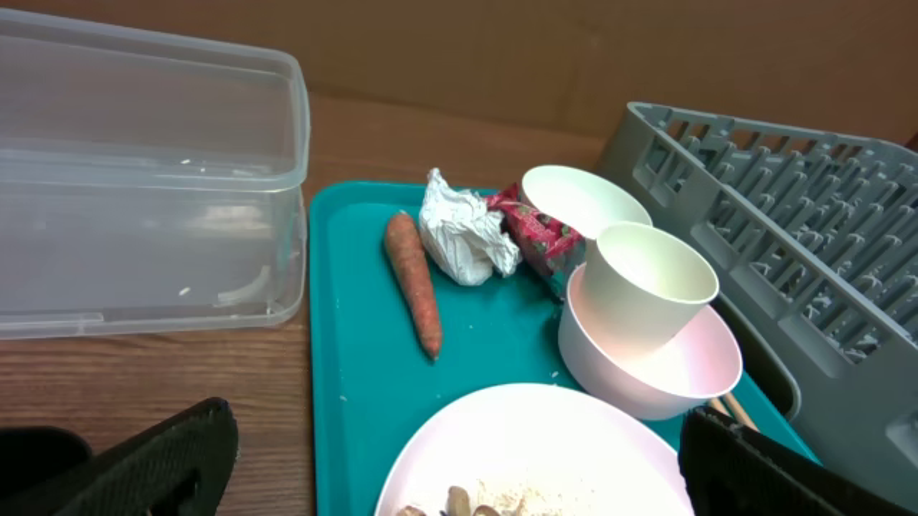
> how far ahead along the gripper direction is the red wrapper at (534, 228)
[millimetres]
About 254 millimetres.
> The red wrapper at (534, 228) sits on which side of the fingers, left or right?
Right.
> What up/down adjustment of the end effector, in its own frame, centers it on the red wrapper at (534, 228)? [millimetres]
61 millimetres down.
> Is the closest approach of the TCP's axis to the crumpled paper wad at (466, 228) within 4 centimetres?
No.
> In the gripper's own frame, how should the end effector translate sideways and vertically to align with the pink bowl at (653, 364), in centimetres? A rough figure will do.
13 centimetres right, 13 centimetres down.
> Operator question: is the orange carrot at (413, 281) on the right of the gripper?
No.
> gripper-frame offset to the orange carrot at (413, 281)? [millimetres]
31 millimetres left, 83 millimetres down, 210 millimetres forward.
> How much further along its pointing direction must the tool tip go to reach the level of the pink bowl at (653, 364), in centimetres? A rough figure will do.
About 18 centimetres.
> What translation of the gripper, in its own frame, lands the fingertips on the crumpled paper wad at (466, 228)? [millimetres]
5 millimetres right, 53 millimetres down, 233 millimetres forward.
